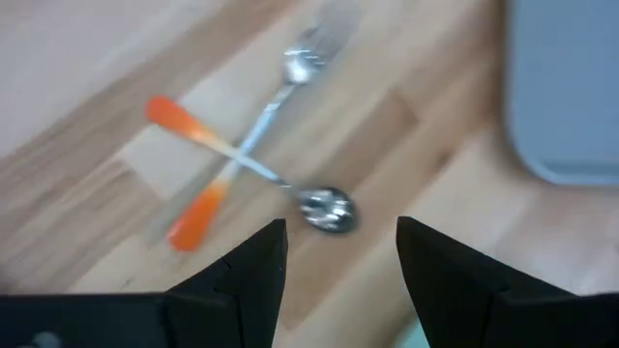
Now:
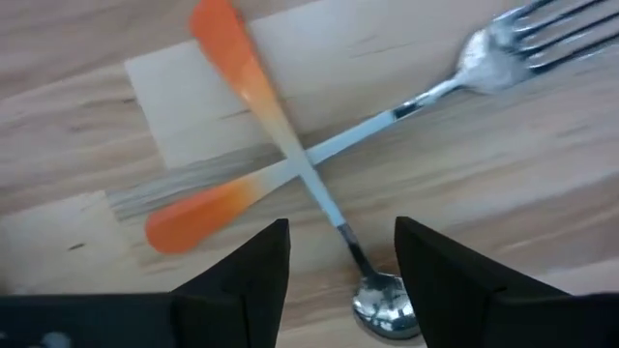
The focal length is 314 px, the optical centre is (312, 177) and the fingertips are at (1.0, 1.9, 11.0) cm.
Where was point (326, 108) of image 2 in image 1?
[238, 123]
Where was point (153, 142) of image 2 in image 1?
[150, 190]
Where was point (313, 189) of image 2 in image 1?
[255, 168]
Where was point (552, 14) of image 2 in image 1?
[317, 39]
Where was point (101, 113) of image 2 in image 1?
[111, 189]
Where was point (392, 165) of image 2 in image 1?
[287, 136]
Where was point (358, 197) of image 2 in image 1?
[280, 162]
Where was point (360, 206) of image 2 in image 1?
[283, 166]
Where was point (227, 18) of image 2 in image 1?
[167, 103]
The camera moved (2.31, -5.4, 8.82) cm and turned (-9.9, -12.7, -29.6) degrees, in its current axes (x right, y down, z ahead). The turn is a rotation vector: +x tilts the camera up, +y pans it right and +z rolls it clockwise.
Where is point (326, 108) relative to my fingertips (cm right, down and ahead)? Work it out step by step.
Same point in image 1: (238, 123)
Lens distortion: small
Without the rotation = (238, 123) rotated by (9.9, 12.7, 29.6) degrees = (356, 55)
Shift in y = 55 - 108 = -53 px
Pixels from centre = 55 - 177 = -122 px
Depth = (focal length * move down - pixels from centre * move ahead) / shift = (314 * (-5.4) - (-122) * 8.82) / (-53) = (-1695.6 - (-1076.04)) / (-53) = -619.56 / (-53) = 11.7 cm
Right of the camera = (x - centre x) * depth / focal length = (326 - 312) * 11.7 / 314 = 0.5 cm
Down from the camera = (y - centre y) * depth / focal length = (108 - 177) * 11.7 / 314 = -2.6 cm
Offset = (right, down, depth) - fingertips = (0.5, -2.6, 11.7) - (1.0, 1.9, 11.0) = (-0.5, -4.5, 0.7) cm
Between the fingers? no
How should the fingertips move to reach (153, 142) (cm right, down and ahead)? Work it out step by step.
Same point in image 1: (150, 190)
Lens distortion: small
Without the rotation = (150, 190) rotated by (9.9, 12.7, 29.6) degrees = (251, 78)
Shift in x = 251 - 153 = 98 px
Pixels from centre = 251 - 312 = -61 px
Depth = (focal length * move right - pixels from centre * move ahead) / shift = (314 * 2.31 - (-61) * 8.82) / 98 = (725.34 - (-538.02)) / 98 = 1263.36 / 98 = 12.9 cm
Right of the camera = (x - centre x) * depth / focal length = (153 - 312) * 12.9 / 314 = -6.5 cm
Down from the camera = (y - centre y) * depth / focal length = (142 - 177) * 12.9 / 314 = -1.4 cm
Offset = (right, down, depth) - fingertips = (-6.5, -1.4, 12.9) - (1.0, 1.9, 11.0) = (-7.5, -3.3, 1.9) cm
Between the fingers? no
